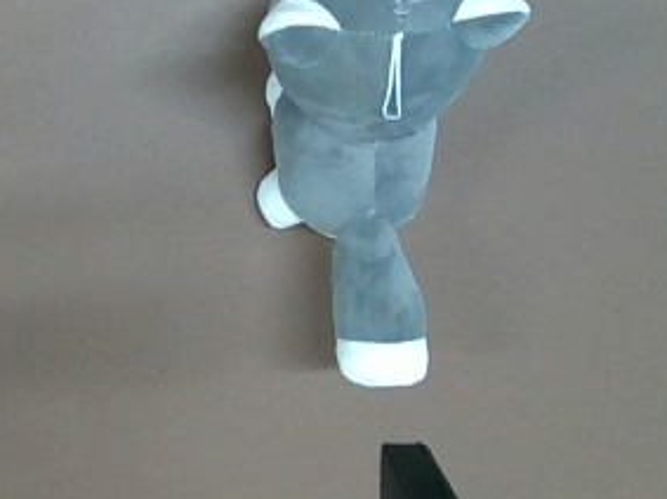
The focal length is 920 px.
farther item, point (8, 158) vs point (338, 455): point (338, 455)
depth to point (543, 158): 66.6 cm
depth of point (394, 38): 46.9 cm
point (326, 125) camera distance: 52.4 cm
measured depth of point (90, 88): 59.1 cm
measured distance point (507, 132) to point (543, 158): 3.1 cm
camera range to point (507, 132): 65.7 cm
